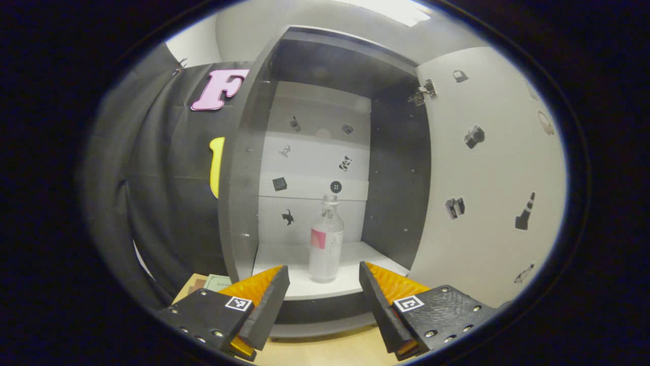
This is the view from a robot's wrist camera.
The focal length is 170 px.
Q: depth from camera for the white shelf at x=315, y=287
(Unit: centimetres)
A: Depth: 27.9 cm.
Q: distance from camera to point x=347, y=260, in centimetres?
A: 40.9 cm from the camera.
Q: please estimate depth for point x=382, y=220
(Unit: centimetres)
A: I'd estimate 44.7 cm.
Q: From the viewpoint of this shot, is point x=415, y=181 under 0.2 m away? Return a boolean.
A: false
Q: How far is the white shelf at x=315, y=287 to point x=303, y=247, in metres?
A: Just about 0.197 m.
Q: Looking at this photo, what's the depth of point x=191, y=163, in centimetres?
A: The depth is 52.3 cm.
